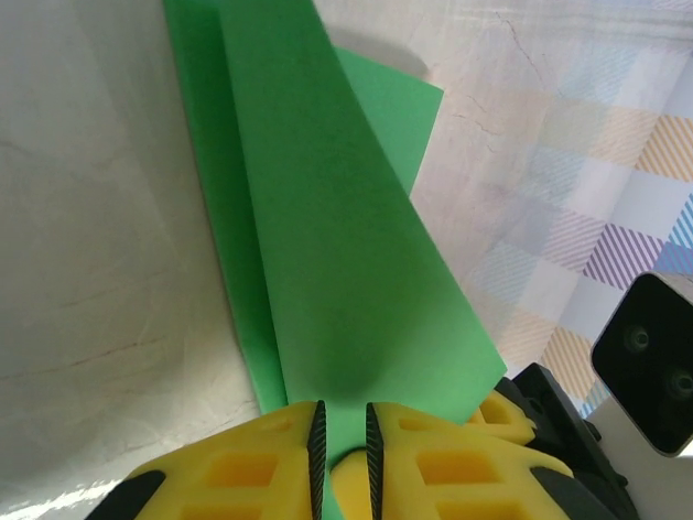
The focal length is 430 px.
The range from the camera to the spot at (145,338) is 8.0 cm.
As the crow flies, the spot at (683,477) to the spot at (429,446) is 11.0 cm.
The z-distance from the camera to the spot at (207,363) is 9.5 cm.
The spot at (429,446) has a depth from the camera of 7.0 cm.
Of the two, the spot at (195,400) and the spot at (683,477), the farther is the spot at (683,477).
